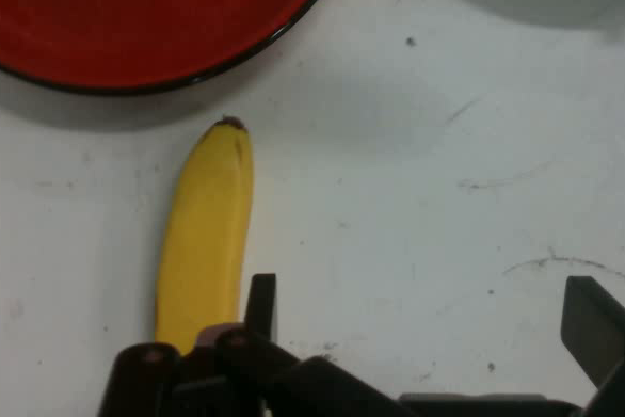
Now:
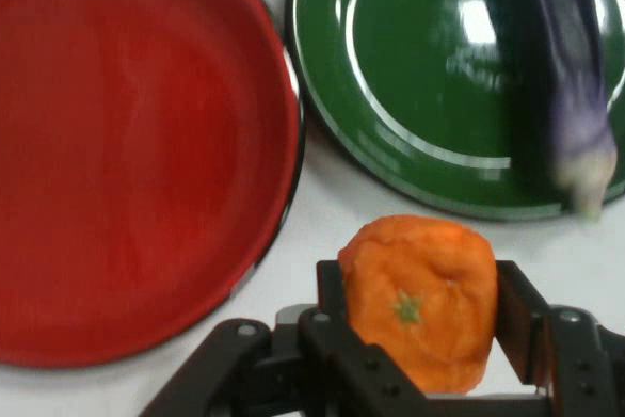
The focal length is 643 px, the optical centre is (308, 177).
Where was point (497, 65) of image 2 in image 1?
out of view
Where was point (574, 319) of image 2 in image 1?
on the gripper
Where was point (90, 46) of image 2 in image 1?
out of view
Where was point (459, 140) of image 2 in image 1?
out of view
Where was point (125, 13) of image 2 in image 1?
out of view
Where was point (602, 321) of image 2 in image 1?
out of view
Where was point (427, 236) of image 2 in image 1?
out of view
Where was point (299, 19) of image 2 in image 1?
out of view
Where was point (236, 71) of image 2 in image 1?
out of view
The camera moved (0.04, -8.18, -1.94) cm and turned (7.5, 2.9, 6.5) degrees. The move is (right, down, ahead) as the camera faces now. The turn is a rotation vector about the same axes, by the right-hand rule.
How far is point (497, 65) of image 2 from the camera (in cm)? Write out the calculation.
Match in image 1: out of view, so can't triangulate
Depth by eye: about 35.4 cm
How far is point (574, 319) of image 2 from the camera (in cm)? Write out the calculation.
Match in image 1: it moves with the camera, so can't triangulate
Depth by eye: about 12.9 cm
